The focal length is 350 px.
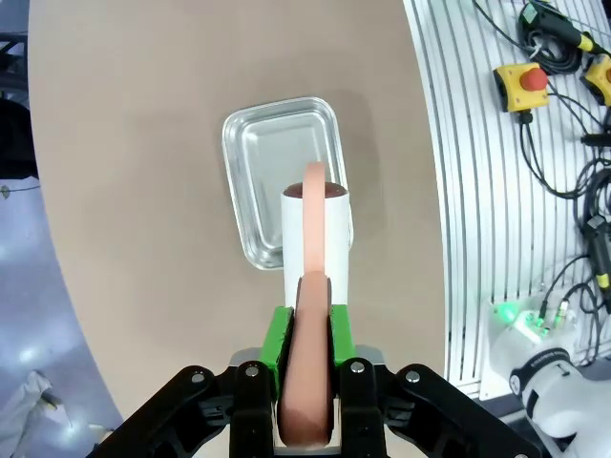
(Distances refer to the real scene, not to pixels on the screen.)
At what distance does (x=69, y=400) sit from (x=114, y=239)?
196.3 cm

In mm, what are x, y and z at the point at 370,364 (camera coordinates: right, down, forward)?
(21, 42, 105)

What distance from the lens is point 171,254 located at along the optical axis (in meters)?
0.458

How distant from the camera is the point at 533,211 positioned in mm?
551

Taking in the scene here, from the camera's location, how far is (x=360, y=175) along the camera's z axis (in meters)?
0.419

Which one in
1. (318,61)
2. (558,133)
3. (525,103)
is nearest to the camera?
(318,61)

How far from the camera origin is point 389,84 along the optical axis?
1.281 ft

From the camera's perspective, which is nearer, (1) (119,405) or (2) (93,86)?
(2) (93,86)

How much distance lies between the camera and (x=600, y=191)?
517mm

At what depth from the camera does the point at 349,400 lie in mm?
90

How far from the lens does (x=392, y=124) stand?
15.82 inches

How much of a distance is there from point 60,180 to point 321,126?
407mm

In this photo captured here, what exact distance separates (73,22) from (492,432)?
2.120 feet

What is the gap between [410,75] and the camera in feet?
1.265

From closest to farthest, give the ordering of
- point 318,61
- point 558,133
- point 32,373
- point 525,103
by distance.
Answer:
point 318,61
point 525,103
point 558,133
point 32,373

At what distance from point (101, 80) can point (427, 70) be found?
516 millimetres

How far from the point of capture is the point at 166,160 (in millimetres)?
428

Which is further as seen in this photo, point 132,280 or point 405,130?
point 132,280

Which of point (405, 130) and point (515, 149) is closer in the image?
point (405, 130)

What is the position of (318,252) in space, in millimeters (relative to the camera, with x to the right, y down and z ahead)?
(7, 9, 173)

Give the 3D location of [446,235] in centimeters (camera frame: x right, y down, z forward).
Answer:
(25.0, 0.2, 57.7)

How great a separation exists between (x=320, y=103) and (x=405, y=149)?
12.7 cm

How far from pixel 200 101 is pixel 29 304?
1883 mm
